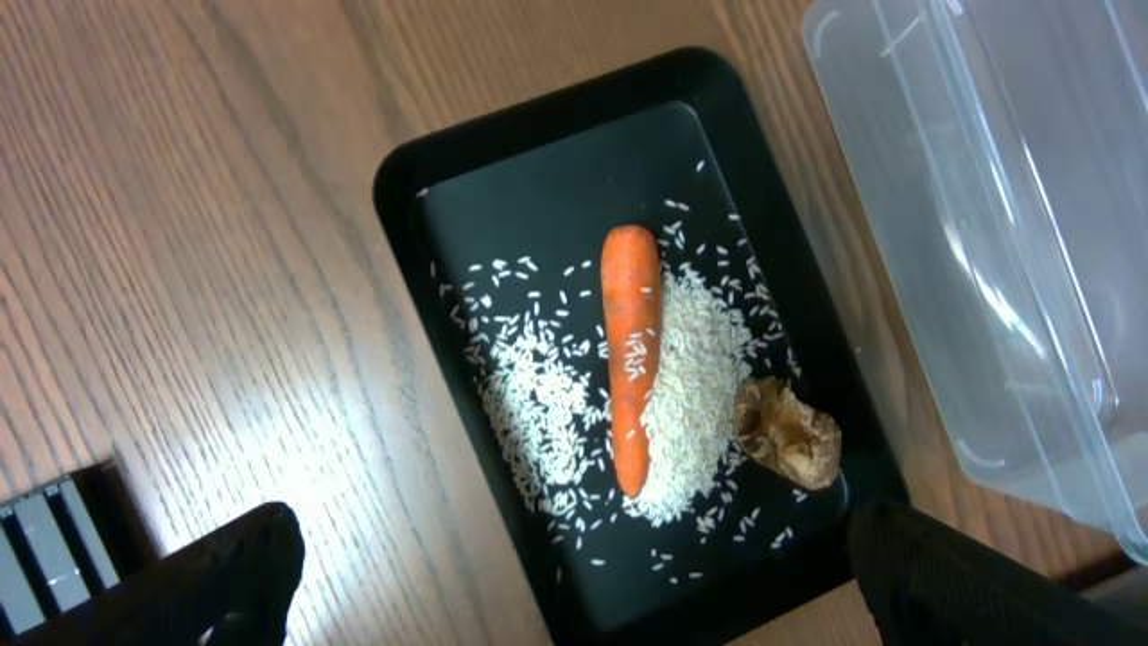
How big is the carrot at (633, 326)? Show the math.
Actual size ≈ 13.0 cm
Edge pixels: (627, 227), (643, 483)
Apparent size = √((643 − 627)² + (483 − 227)²) = 256 px
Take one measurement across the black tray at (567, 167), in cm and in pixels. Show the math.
Actual size ≈ 19.4 cm
Edge pixels: (469, 431), (824, 286)
Apparent size = √((824 − 469)² + (431 − 286)²) = 383 px
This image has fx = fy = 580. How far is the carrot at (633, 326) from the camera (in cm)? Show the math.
Depth = focal length × actual size / apparent size = 580 × 13.0 / 256 = 29.5 cm
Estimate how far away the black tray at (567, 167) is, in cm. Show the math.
Depth = focal length × actual size / apparent size = 580 × 19.4 / 383 = 29.4 cm
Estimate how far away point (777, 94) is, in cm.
33.1
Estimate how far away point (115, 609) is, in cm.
6.1
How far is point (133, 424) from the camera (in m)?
0.280
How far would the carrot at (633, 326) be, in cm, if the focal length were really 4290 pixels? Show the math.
Depth = focal length × actual size / apparent size = 4290 × 13.0 / 256 = 217.9 cm
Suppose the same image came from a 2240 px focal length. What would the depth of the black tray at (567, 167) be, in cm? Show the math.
Depth = focal length × actual size / apparent size = 2240 × 19.4 / 383 = 113.5 cm
